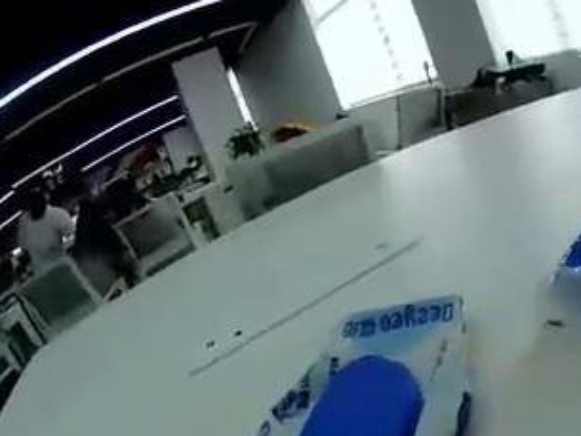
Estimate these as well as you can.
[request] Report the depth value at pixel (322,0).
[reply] 12.3 feet
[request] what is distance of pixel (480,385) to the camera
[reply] 0.7 feet
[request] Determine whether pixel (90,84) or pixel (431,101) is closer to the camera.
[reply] pixel (431,101)
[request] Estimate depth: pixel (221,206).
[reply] 8.3 feet
